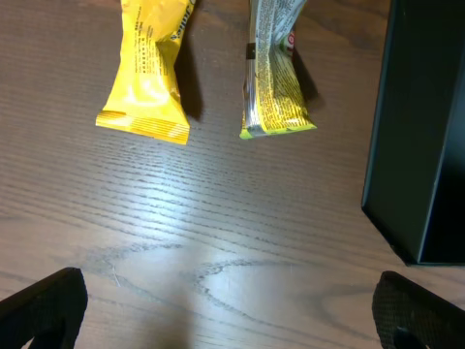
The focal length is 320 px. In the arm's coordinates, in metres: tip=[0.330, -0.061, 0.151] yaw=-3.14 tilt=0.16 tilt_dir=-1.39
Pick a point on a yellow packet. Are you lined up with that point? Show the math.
Yellow packet: pixel (141, 111)
Going straight down, the gripper lands at: (232, 156)
Offset right in the picture ~ -0.061 m
Offset up in the picture ~ 0.039 m
Picture right, in the arm's axes = (cos(yaw), sin(yaw)) = (cos(-3.14), sin(-3.14)) = (-1.000, -0.002)
Picture up, in the arm's axes = (-sin(yaw), cos(yaw)) = (0.002, -1.000)
Move = offset right * picture right + offset up * picture up = -0.061 * (-1.000, -0.002) + 0.039 * (0.002, -1.000) = (0.061, -0.039) m
New position = tip + move = (0.330, -0.061) + (0.061, -0.039) = (0.391, -0.100) m
Length of the move = sqrt(0.061**2 + (-0.039)**2) = 0.072 m
Lined up (within 0.02 m)? 0.072 >= 0.02, so no
